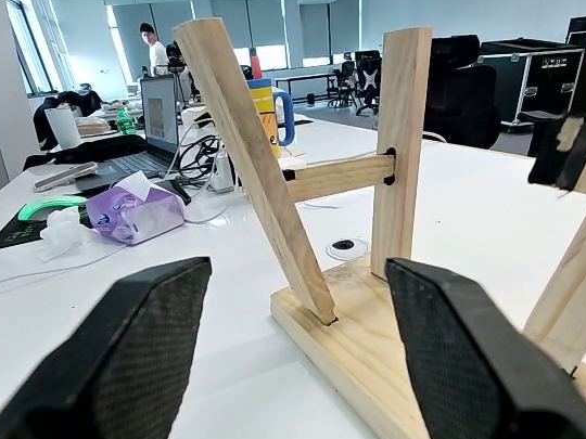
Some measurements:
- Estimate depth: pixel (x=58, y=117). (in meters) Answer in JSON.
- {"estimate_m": 1.245}
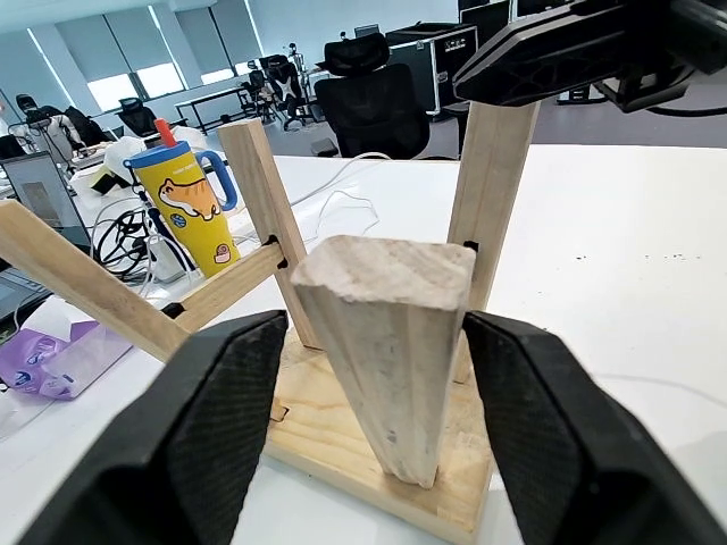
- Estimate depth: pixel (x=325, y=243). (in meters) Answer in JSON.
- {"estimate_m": 0.106}
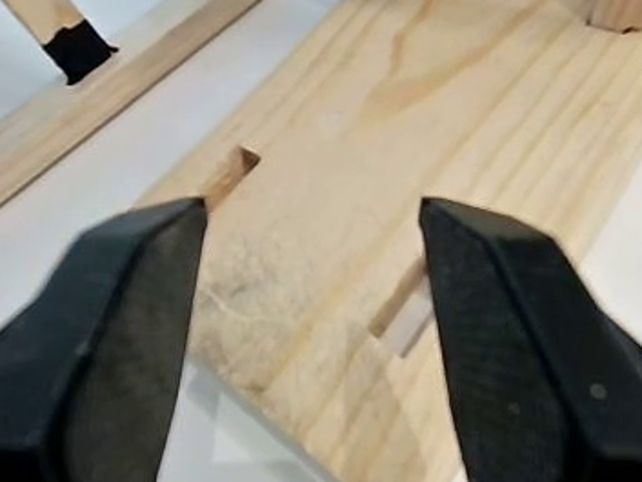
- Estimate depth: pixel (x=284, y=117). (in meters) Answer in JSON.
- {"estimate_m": 0.208}
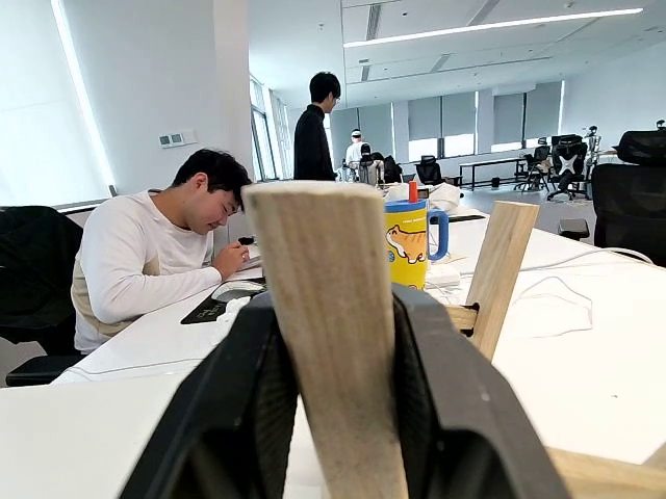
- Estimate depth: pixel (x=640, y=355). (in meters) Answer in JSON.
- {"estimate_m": 0.372}
